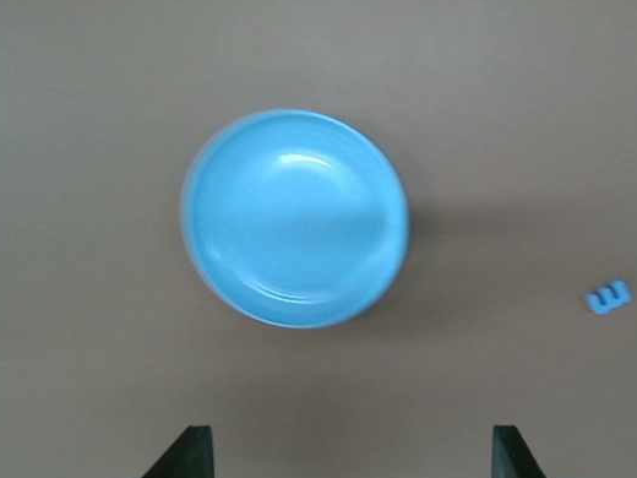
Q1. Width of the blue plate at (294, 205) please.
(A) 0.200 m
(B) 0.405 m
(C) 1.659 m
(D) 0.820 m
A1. A

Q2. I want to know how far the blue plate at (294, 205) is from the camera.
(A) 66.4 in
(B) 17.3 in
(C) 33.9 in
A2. B

